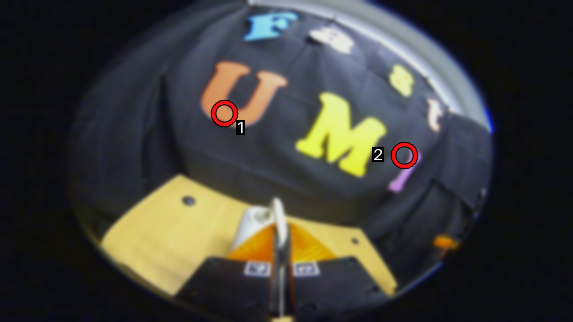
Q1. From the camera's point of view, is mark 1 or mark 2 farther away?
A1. Mark 2

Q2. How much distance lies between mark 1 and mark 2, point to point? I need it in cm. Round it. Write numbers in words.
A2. Eighty-seven centimetres

